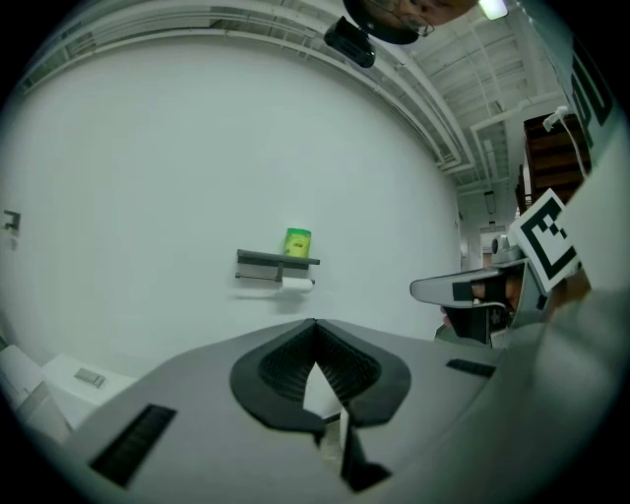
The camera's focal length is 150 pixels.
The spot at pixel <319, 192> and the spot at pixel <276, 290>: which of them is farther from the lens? spot at pixel <319, 192>
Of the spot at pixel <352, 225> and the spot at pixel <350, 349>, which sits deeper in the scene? spot at pixel <352, 225>
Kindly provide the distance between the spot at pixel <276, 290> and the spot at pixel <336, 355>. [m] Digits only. 0.513
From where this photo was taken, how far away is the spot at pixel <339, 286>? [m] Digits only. 0.688
